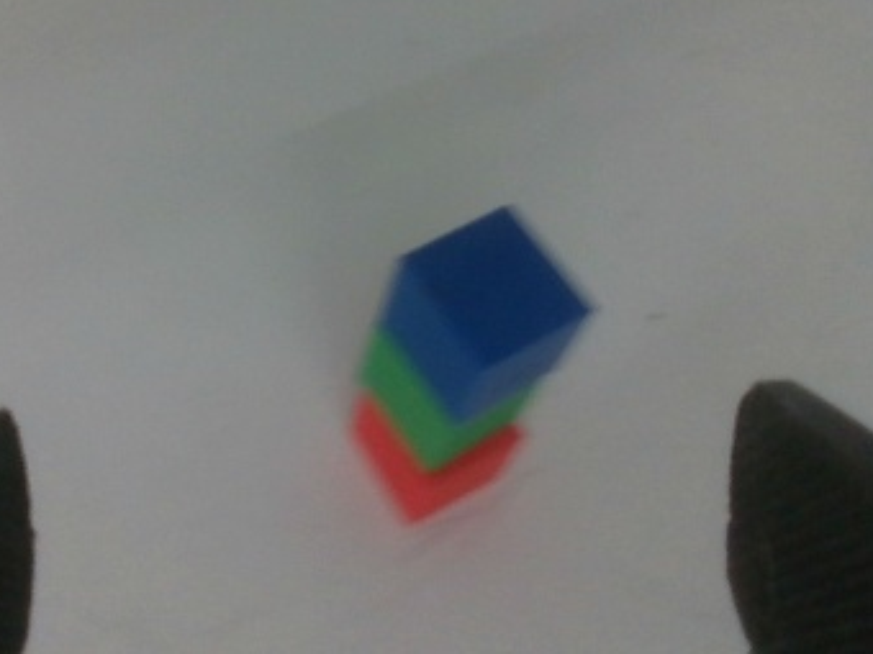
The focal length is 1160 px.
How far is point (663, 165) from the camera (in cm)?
64.6
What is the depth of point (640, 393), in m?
0.560
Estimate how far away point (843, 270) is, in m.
0.613
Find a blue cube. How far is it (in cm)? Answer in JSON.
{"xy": [486, 309], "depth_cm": 40.0}
